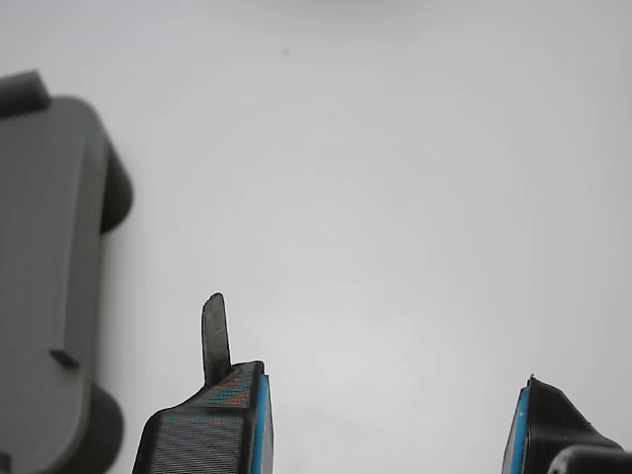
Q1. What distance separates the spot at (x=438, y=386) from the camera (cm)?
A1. 28.0 cm from the camera.

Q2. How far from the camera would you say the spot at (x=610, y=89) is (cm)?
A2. Depth: 34.5 cm.

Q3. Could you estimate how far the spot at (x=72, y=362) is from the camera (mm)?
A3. Its depth is about 229 mm.

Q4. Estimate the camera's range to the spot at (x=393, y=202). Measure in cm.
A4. It's roughly 31.7 cm from the lens.

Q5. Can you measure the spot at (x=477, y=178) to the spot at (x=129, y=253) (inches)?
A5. It's about 6.7 in.

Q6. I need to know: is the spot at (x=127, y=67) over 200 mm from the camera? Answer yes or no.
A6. Yes.

